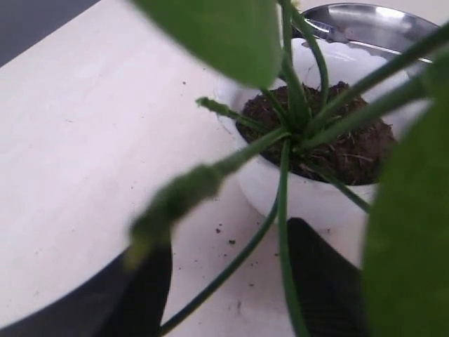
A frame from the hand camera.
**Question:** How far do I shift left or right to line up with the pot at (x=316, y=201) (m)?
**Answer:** Right 0.045 m

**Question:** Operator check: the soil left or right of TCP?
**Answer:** Right

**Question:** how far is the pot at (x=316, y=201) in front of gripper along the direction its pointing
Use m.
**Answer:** ~0.053 m

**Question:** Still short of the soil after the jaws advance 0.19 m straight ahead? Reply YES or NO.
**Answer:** NO

